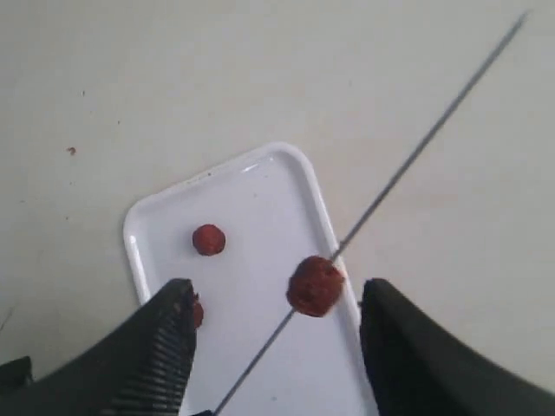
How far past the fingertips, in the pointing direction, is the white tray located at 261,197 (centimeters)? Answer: 21.3 centimeters
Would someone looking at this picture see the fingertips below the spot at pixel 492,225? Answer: Yes
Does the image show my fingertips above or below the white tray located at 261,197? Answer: Below
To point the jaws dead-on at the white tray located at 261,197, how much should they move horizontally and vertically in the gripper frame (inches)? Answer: Left 0.4 inches / down 1.9 inches
